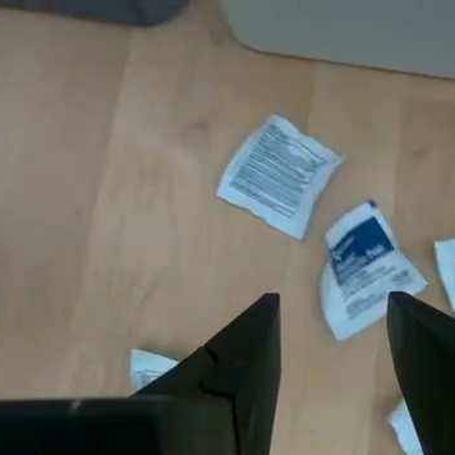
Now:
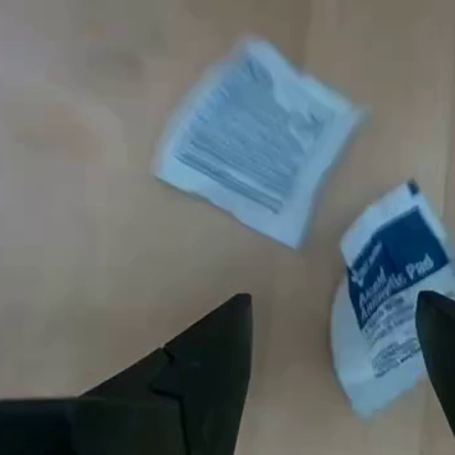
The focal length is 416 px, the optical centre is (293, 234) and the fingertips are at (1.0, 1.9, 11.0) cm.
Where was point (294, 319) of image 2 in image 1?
[298, 283]
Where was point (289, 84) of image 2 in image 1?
[298, 142]
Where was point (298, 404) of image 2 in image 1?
[300, 335]
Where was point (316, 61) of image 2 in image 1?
[314, 128]
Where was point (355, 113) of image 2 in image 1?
[338, 159]
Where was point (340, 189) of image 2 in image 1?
[328, 204]
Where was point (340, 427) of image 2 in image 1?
[326, 350]
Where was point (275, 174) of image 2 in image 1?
[289, 196]
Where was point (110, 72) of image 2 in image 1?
[191, 134]
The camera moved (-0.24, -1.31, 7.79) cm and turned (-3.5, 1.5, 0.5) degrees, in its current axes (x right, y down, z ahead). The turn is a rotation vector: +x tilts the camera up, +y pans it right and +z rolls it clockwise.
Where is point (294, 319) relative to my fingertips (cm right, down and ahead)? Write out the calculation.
Match in image 1: (298, 283)
Lens distortion: small
With the camera's turn undone = (298, 283) rotated by (3.5, -1.5, -0.5) degrees = (287, 257)
Parallax in y = 257 - 319 = -62 px
Pixels from centre = 257 - 234 = 23 px
Depth = (focal length · move down - pixels from centre · move ahead) / parallax = (416 · (-1.31) - 23 · 7.79) / (-62) = (-544.96 - 179.17) / (-62) = -724.13 / (-62) = 11.7 cm
Right of the camera = (x - centre x) · depth / focal length = (294 - 293) · 11.7 / 416 = 0.0 cm
Down from the camera = (y - centre y) · depth / focal length = (319 - 234) · 11.7 / 416 = 2.4 cm
Offset = (right, down, depth) - fingertips = (0.0, 2.4, 11.7) - (1.0, 1.9, 11.0) = (-1.0, 0.5, 0.7) cm
Between the fingers? maybe
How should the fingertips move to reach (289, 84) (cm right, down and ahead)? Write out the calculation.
Match in image 1: (298, 142)
Lens distortion: small
With the camera's turn undone = (298, 142) rotated by (3.5, -1.5, -0.5) degrees = (286, 115)
Parallax in y = 115 - 84 = 31 px
Pixels from centre = 115 - 234 = -119 px
Depth = (focal length · move down - pixels from centre · move ahead) / parallax = (416 · (-1.31) - (-119) · 7.79) / 31 = (-544.96 - (-927.01)) / 31 = 382.05 / 31 = 12.3 cm
Right of the camera = (x - centre x) · depth / focal length = (289 - 293) · 12.3 / 416 = -0.1 cm
Down from the camera = (y - centre y) · depth / focal length = (84 - 234) · 12.3 / 416 = -4.4 cm
Offset = (right, down, depth) - fingertips = (-0.1, -4.4, 12.3) - (1.0, 1.9, 11.0) = (-1.1, -6.3, 1.3) cm
Between the fingers? no
